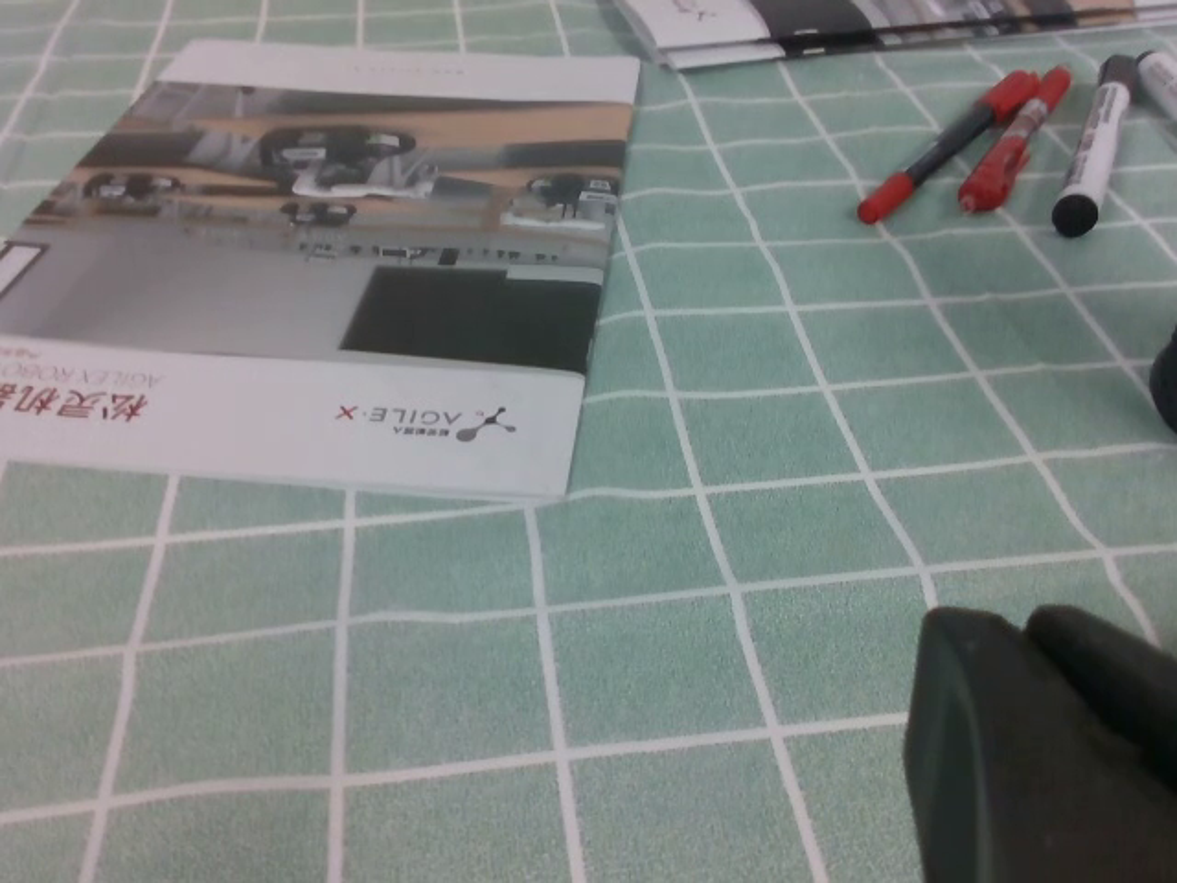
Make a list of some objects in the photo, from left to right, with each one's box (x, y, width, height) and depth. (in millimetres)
- red marker: [857, 70, 182, 154], 469 mm
- red marker: [958, 66, 112, 146], 418 mm
- white marker: [1052, 55, 85, 182], 403 mm
- black round object: [1052, 193, 48, 44], 403 mm
- white marker: [1137, 52, 40, 68], 489 mm
- black round object: [1149, 331, 28, 101], 338 mm

